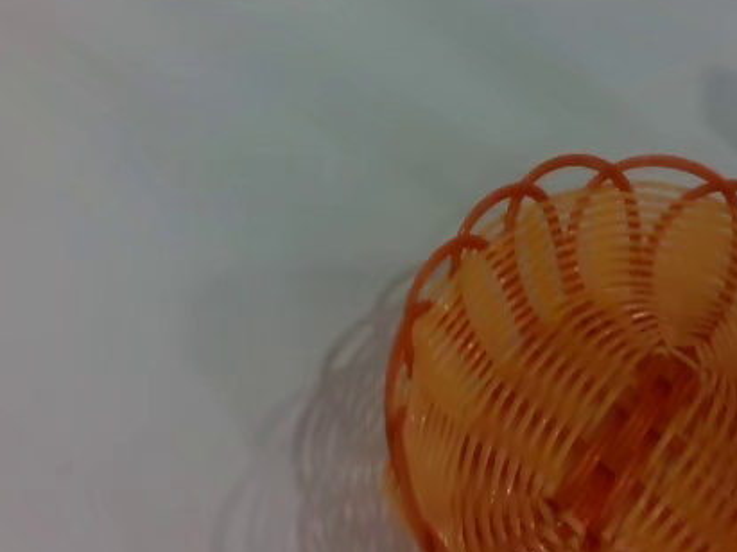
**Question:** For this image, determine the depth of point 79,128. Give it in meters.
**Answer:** 0.343m

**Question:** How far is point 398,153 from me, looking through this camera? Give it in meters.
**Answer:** 0.374m

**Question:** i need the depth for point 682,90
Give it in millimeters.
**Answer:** 443mm

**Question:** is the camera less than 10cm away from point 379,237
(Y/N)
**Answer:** N

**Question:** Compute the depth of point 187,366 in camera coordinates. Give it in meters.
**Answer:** 0.299m

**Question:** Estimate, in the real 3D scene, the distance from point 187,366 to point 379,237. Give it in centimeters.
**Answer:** 8.0cm

